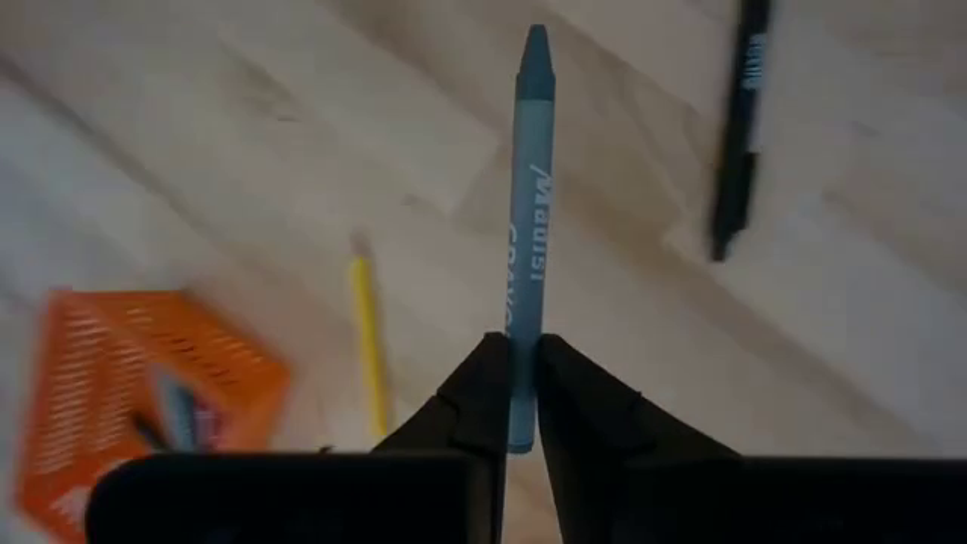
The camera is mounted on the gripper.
As the gripper's camera sees it, which way, up or down, to aim at the blue-grey crayon at (529, 198)?
Up.
How far does the camera sit from the blue-grey crayon at (529, 198)?
10.0 cm.
